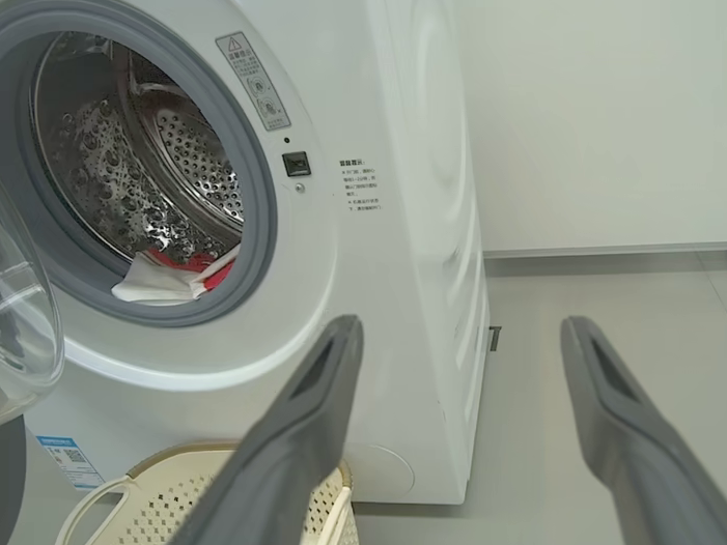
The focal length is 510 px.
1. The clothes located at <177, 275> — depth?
~66.4 cm
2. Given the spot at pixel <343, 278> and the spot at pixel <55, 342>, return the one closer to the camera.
the spot at pixel <55, 342>
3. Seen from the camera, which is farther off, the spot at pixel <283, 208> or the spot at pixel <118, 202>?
the spot at pixel <118, 202>
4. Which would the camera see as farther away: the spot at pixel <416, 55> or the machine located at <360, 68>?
the spot at pixel <416, 55>
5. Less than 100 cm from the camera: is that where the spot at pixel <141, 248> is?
yes
